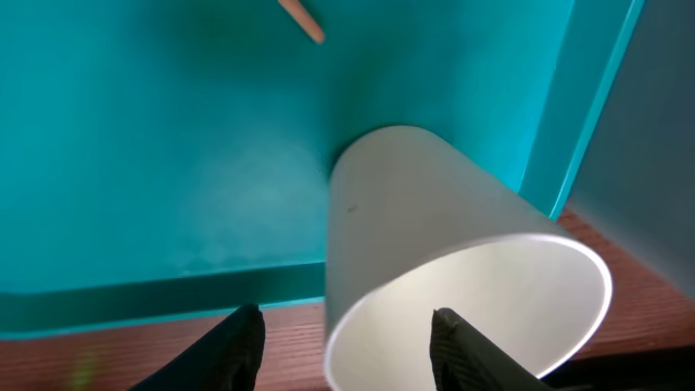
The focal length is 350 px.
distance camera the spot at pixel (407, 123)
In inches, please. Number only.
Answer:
5.8
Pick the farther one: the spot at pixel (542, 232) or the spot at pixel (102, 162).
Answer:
spot at pixel (102, 162)
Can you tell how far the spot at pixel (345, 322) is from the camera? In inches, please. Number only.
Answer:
3.1
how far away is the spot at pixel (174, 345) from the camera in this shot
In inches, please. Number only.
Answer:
8.3
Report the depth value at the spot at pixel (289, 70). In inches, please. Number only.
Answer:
5.1
